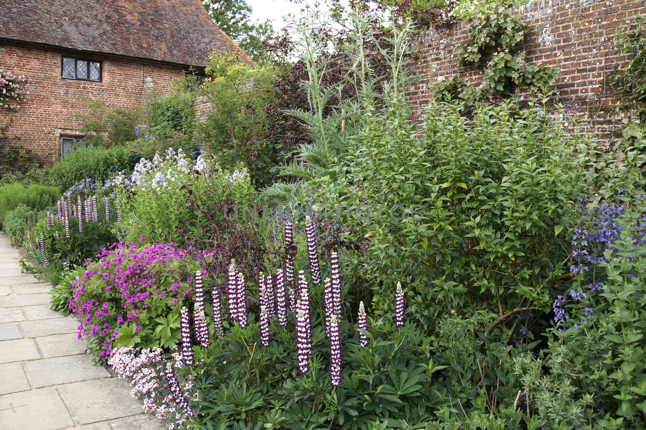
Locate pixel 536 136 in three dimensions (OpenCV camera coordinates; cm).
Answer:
(128, -47, 290)

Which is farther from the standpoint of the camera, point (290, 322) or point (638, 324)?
point (290, 322)

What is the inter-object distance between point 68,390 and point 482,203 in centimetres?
294

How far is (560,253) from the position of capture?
2.82m

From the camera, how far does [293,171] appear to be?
677 cm

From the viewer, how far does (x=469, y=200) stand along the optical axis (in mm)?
2853

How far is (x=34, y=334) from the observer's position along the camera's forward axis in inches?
172

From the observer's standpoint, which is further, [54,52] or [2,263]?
[54,52]

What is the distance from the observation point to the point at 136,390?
124 inches

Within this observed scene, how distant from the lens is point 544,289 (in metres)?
2.74

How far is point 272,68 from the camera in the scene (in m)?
10.4

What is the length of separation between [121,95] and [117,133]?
6.27 feet

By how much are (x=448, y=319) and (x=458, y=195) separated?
0.70 metres

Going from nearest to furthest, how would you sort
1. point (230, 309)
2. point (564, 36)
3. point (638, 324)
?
1. point (638, 324)
2. point (230, 309)
3. point (564, 36)

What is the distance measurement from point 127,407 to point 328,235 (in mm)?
1770

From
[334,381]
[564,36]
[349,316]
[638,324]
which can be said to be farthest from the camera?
[564,36]

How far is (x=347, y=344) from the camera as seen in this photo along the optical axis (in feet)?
8.42

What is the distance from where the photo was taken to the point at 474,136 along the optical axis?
2.87 metres

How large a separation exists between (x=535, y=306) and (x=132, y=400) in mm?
2553

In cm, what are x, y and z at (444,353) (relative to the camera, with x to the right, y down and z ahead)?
(65, 74, 261)

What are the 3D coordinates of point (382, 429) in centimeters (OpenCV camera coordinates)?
(25, 89, 203)

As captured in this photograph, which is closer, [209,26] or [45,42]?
[45,42]

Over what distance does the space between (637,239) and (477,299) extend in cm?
93
